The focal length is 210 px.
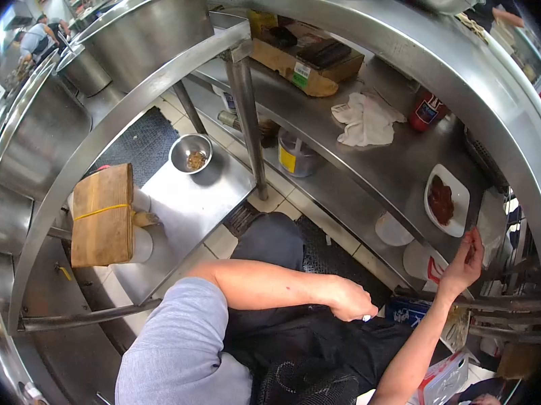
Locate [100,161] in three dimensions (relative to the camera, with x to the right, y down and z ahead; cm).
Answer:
(-113.7, -27.3, 103.6)

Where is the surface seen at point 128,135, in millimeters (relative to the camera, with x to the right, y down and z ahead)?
(-937, -445, 1094)

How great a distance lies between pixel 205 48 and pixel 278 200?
793mm

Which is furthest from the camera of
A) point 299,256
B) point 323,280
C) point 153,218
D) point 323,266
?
point 323,266

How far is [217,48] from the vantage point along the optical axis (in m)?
0.19

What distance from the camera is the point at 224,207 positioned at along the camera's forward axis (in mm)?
731

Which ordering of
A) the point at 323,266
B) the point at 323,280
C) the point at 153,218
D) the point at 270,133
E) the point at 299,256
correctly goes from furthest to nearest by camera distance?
the point at 323,266 → the point at 270,133 → the point at 153,218 → the point at 299,256 → the point at 323,280

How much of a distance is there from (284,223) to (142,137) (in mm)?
1138

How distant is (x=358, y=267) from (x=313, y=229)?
275mm

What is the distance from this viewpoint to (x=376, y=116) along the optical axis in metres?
0.42

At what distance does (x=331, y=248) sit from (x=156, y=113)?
1336 millimetres

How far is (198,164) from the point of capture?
2.477 ft

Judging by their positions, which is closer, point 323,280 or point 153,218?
point 323,280

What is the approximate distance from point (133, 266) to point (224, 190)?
1.574 feet

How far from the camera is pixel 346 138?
0.42m

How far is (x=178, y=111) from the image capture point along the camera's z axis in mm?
1149

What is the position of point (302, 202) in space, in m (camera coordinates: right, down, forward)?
(0.143, 0.002, 0.935)

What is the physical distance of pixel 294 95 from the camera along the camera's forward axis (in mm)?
489

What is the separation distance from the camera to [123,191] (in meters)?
0.48

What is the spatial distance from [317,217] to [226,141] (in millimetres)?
617

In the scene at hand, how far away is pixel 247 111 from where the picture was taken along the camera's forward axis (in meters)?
0.36

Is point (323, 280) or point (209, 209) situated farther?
point (209, 209)

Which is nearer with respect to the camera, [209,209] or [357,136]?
[357,136]
